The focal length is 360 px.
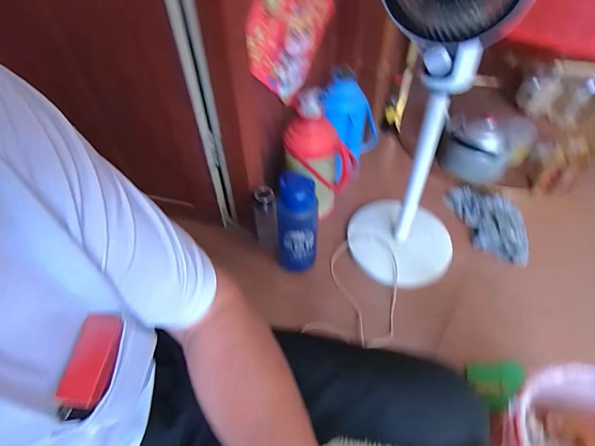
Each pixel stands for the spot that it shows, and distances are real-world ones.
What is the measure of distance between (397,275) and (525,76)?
42.58 inches

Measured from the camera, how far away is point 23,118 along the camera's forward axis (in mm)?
189

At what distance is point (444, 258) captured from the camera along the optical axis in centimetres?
98.5

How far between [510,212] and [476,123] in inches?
12.00

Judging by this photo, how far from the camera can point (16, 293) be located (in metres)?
0.20

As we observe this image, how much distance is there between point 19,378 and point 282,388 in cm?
18.2

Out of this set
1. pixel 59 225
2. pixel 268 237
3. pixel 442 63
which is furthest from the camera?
pixel 268 237

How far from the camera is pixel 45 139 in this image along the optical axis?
0.644 feet

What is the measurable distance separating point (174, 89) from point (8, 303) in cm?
77.6

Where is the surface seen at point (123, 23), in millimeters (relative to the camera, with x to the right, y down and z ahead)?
(-371, -427, 762)

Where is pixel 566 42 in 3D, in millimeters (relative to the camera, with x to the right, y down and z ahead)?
(788, -527, 1042)

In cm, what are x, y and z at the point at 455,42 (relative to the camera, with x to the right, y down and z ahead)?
(24.6, -28.1, 55.3)

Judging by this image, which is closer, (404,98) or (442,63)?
(442,63)

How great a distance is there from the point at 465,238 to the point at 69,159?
1093 millimetres

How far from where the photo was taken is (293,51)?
95.3 cm

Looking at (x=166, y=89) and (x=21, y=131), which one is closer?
(x=21, y=131)

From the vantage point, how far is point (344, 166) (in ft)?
3.19

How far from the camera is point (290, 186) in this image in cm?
82.7

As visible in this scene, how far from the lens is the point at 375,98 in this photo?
1.26m

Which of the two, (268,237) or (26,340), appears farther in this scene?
(268,237)

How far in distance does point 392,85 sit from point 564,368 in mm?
948

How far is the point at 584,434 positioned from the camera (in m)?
0.65

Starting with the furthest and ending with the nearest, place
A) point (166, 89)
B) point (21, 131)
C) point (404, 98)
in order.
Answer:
point (404, 98) > point (166, 89) > point (21, 131)
